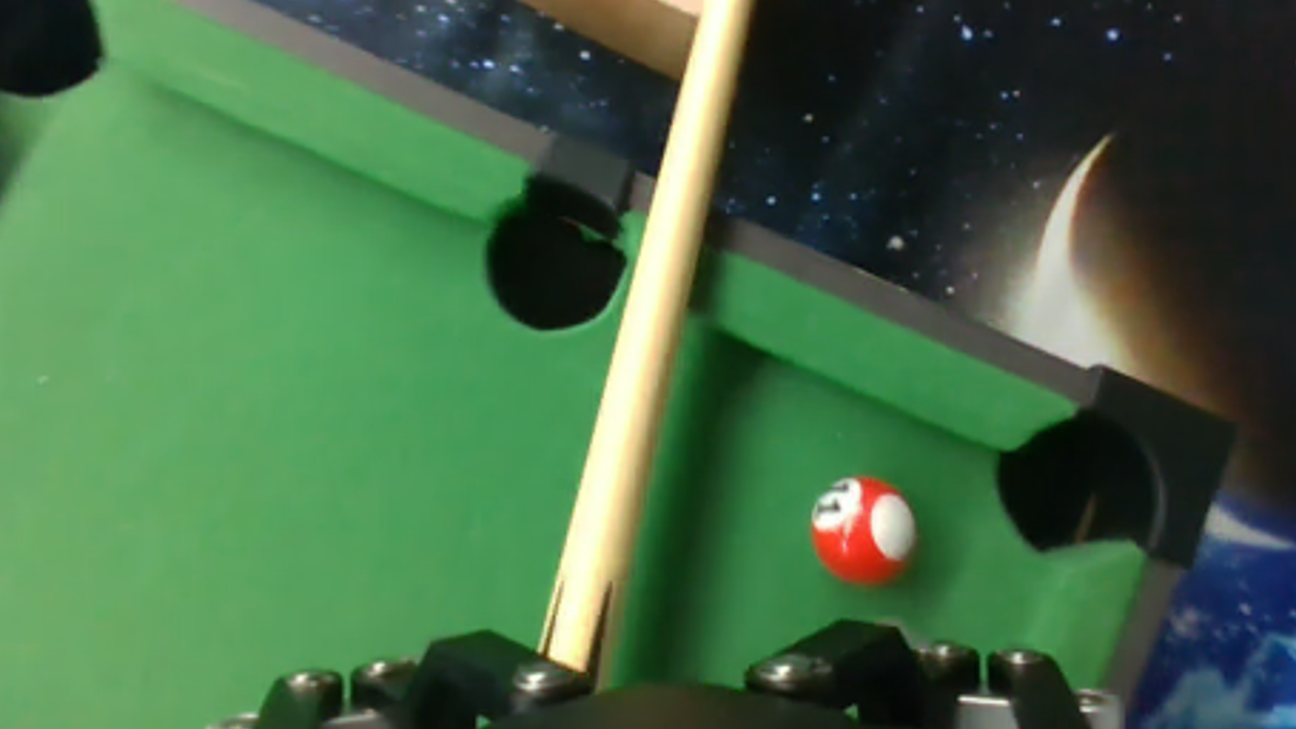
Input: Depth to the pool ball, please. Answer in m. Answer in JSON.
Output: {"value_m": 0.301}
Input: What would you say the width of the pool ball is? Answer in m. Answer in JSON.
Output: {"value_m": 0.024}
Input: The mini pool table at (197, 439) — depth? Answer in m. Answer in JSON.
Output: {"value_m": 0.317}
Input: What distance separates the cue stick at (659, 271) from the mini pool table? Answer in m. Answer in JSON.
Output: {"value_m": 0.122}
